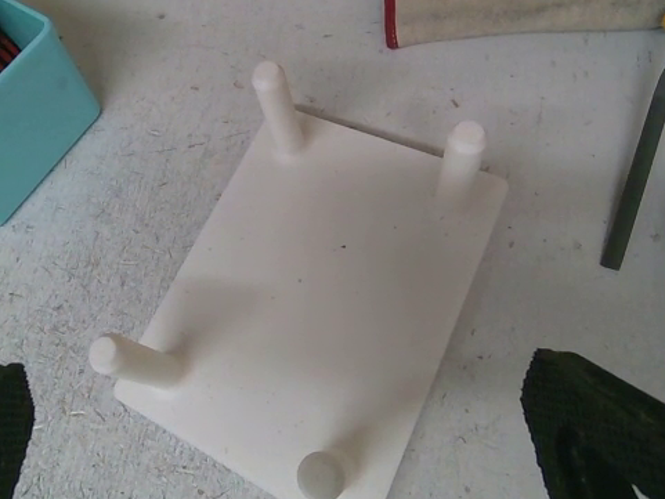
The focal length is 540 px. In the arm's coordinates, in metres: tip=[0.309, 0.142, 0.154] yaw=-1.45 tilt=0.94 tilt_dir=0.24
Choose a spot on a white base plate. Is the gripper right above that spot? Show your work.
White base plate: at (310, 308)
Spot straight below the gripper: (327, 429)
Offset right in the image ~ -0.004 m
Offset up in the image ~ 0.048 m
Image right, in the arm's axes = (cos(yaw), sin(yaw)) = (cos(-1.45), sin(-1.45)) = (0.121, -0.993)
Image up, in the arm's axes = (-sin(yaw), cos(yaw)) = (0.993, 0.121)
Move = offset right * image right + offset up * image up = -0.004 * (0.121, -0.993) + 0.048 * (0.993, 0.121) = (0.047, 0.010) m
Goal = tip + move = (0.309, 0.142) + (0.047, 0.010) = (0.356, 0.152) m
Length of the move = sqrt(0.047**2 + 0.010**2) = 0.048 m
Lined up (within 0.02 m)? 0.048 >= 0.02, so no
